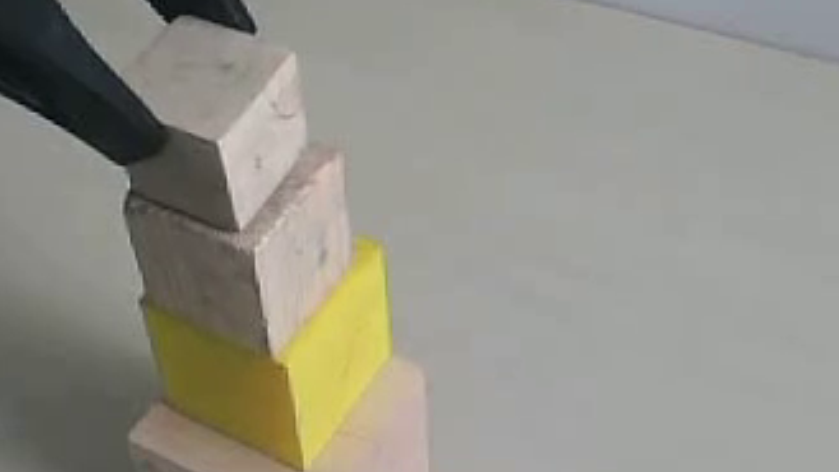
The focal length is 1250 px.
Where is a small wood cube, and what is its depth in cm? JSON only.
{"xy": [225, 90], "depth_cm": 34.9}
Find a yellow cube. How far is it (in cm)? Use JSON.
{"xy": [286, 404], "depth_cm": 41.2}
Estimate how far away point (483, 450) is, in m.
0.537
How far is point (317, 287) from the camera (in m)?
0.402
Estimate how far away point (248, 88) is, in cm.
34.8
